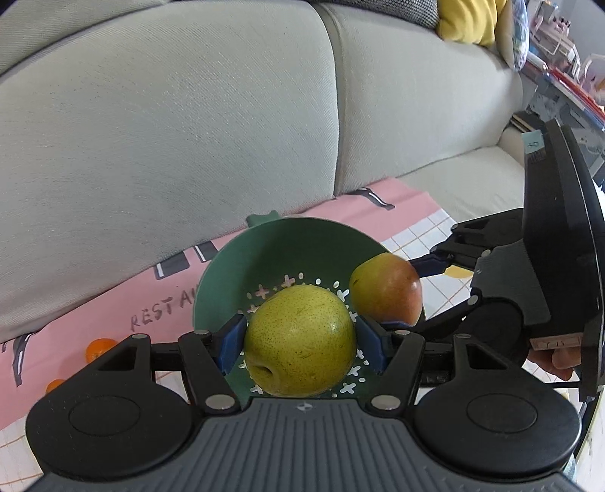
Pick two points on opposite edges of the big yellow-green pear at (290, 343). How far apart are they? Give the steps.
Physical size ≈ 5.4 cm
Edge pixels: (244, 355), (353, 328)
Apparent size = √((353 − 244)² + (355 − 328)²) = 112 px
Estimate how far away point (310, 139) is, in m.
0.364
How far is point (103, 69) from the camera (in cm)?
18.3
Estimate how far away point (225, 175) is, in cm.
31.9
